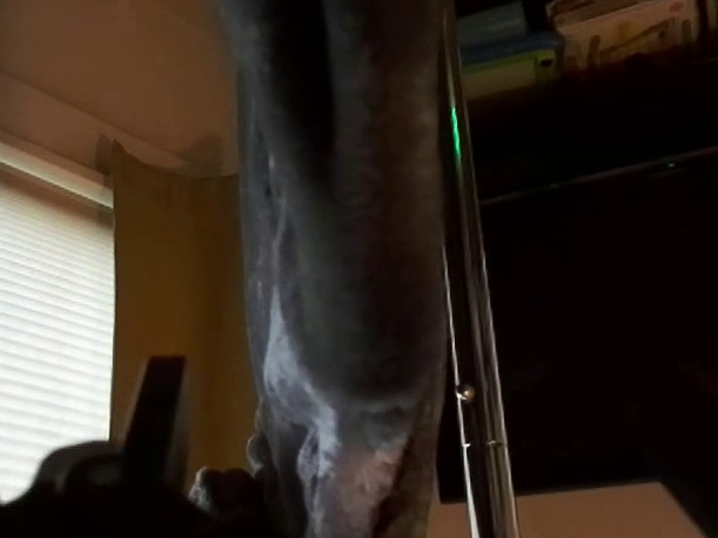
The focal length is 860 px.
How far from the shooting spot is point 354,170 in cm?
13.9

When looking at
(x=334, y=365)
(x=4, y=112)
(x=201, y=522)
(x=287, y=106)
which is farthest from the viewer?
(x=4, y=112)

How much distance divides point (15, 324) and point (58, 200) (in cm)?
26.4

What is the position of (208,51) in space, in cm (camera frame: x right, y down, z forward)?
(-34.8, -50.2, 197.0)

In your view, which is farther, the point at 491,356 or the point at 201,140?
the point at 201,140

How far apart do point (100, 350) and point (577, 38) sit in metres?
1.176

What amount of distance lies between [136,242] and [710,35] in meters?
1.200

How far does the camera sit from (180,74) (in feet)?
6.111

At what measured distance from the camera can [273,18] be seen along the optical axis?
0.128 metres

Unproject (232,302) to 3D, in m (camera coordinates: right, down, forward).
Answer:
(-0.232, 0.061, 1.551)

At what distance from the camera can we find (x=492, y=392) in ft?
1.707

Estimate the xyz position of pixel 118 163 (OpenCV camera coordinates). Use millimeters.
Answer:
(-436, -191, 1523)

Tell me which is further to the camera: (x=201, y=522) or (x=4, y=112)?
(x=4, y=112)

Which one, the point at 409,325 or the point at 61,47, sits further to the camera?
the point at 61,47

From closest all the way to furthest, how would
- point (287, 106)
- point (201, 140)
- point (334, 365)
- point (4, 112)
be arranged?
point (287, 106) → point (334, 365) → point (4, 112) → point (201, 140)

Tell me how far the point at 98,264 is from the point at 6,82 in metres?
0.376

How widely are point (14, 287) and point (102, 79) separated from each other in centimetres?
54.2

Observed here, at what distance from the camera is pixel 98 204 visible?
4.968 ft

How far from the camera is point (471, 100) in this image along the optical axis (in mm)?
2007

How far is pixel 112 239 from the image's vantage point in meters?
1.502

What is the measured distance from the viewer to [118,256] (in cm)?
143.3

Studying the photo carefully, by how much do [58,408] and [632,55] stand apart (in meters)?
1.357

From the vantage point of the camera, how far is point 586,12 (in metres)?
1.861
